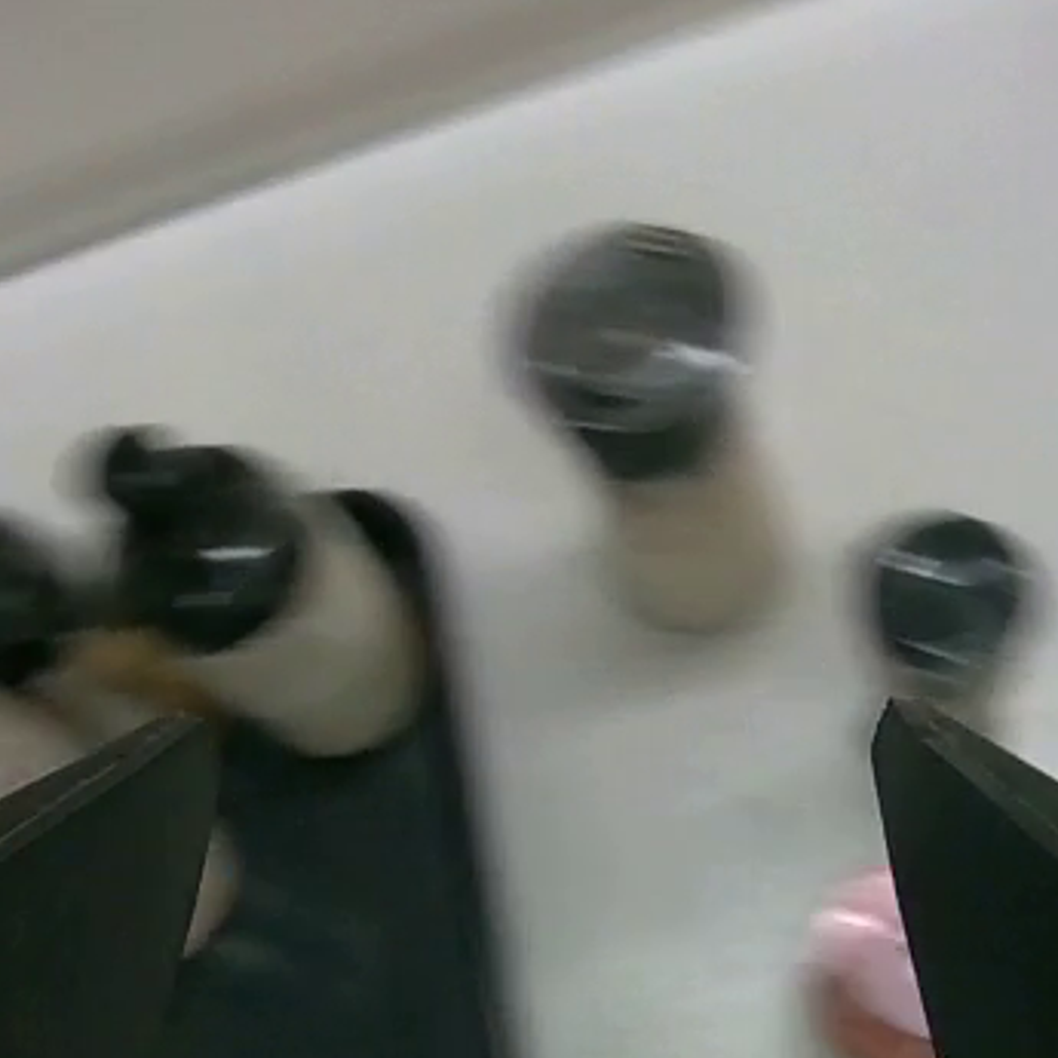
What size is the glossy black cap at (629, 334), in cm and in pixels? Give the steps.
Actual size ≈ 6.6 cm
Edge pixels: (598, 461), (656, 229)
Size in the image = √((656 − 598)² + (461 − 229)²) = 239 px
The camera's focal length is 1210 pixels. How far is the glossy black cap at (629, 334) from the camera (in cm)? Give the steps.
Distance from the camera = focal length × actual size / size in the image = 1210 × 6.6 / 239 = 33.4 cm
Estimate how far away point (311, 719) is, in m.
0.381
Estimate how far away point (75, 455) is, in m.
0.519
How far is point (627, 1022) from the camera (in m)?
0.359
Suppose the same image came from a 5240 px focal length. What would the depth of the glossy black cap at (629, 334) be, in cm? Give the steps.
Distance from the camera = focal length × actual size / size in the image = 5240 × 6.6 / 239 = 144.7 cm
